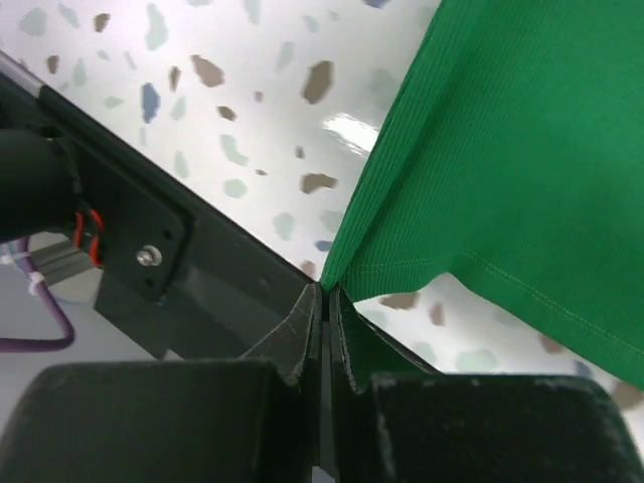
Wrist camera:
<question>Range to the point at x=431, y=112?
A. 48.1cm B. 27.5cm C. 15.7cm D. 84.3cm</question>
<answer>C</answer>
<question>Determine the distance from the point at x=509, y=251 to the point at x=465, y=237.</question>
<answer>2.0cm</answer>
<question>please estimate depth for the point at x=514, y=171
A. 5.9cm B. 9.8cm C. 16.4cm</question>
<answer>C</answer>
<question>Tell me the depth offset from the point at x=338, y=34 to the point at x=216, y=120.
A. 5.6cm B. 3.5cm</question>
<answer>B</answer>
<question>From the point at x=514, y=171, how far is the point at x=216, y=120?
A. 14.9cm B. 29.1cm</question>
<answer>A</answer>
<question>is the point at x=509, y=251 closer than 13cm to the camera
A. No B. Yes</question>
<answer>A</answer>
